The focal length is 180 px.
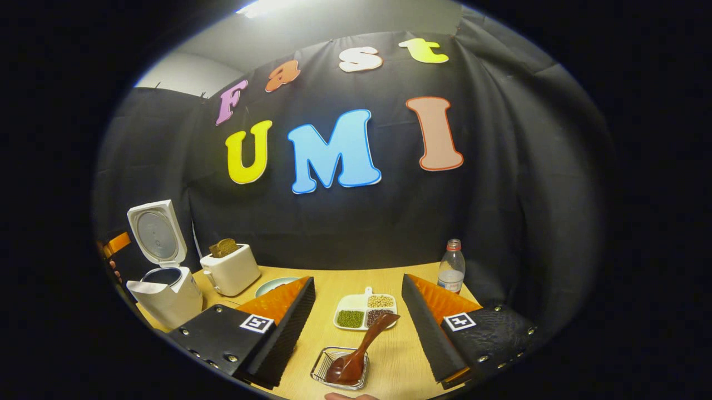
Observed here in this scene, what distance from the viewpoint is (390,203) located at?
577 mm

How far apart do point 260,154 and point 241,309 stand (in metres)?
0.751

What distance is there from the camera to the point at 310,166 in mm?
629

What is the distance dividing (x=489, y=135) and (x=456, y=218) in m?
0.356

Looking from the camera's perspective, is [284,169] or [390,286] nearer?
[390,286]

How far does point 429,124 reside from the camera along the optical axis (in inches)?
19.62

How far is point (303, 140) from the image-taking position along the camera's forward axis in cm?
61.8

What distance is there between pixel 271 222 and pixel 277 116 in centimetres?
52.2

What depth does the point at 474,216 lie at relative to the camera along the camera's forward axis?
0.532 m

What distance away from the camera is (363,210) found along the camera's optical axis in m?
0.601

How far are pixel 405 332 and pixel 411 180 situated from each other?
494 mm

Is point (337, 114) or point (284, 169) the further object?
point (284, 169)

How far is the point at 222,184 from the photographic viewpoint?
2.350 ft

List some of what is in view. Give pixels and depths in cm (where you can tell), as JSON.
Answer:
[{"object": "grain tray", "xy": [365, 311], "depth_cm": 38.7}, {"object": "spoon", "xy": [356, 355]}]

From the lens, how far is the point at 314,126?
0.603 metres

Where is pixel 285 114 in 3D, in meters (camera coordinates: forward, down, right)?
(0.624, -0.434, -0.300)

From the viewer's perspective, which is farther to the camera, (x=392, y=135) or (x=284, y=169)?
(x=284, y=169)

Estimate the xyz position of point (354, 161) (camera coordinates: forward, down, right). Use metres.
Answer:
(0.578, -0.160, -0.006)
